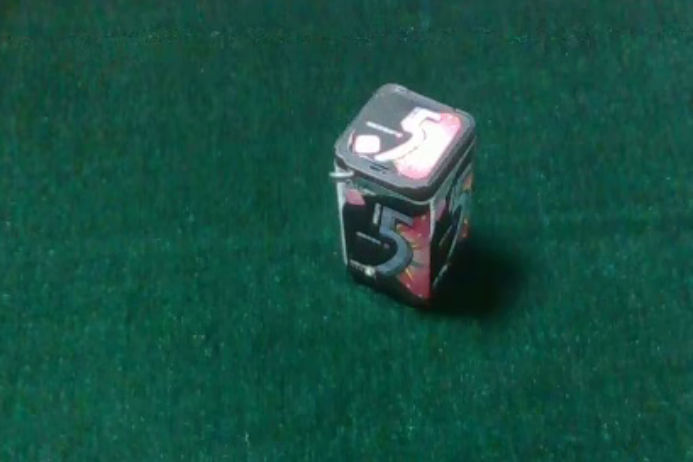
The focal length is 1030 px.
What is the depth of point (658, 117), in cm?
48.5
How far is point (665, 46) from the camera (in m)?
0.509
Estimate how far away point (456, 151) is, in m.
0.378
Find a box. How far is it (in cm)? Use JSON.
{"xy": [404, 156], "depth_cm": 37.6}
